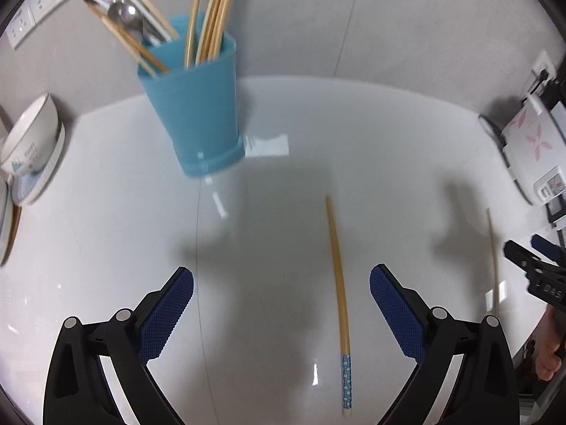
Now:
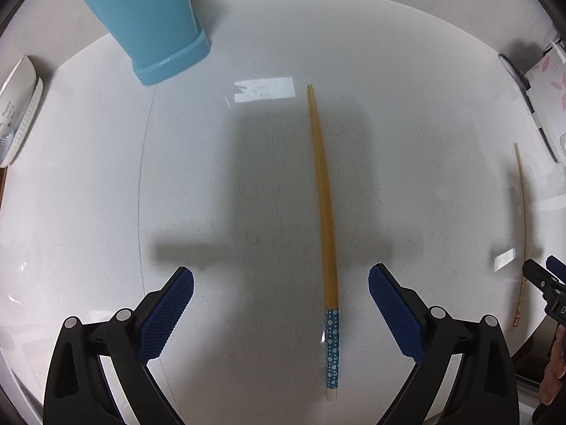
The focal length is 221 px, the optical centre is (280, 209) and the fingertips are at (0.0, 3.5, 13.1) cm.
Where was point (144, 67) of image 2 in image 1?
[190, 163]
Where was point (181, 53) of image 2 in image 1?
[224, 155]
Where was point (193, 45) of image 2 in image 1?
[234, 149]
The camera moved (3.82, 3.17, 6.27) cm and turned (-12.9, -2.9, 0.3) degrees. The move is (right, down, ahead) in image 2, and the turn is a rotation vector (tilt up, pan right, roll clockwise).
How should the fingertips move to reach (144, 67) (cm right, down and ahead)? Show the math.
In image 1: (190, 163)
Lens distortion: too large to triangulate
Depth ≈ 13.8 cm
Right of the camera ≈ -12.1 cm
Down from the camera ≈ -12.6 cm
From the fingertips = (right, down, depth) - fingertips = (-12.1, -12.6, 13.8) - (0.0, 3.5, 13.1) = (-12.1, -16.1, 0.7) cm
Between the fingers? no
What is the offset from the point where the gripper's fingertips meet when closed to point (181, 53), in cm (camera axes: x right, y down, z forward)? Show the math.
In image 1: (224, 155)
Lens distortion: too large to triangulate
Depth ≈ 14.3 cm
Right of the camera ≈ -8.6 cm
Down from the camera ≈ -13.6 cm
From the fingertips = (right, down, depth) - fingertips = (-8.6, -13.6, 14.3) - (0.0, 3.5, 13.1) = (-8.6, -17.1, 1.2) cm
Between the fingers? no
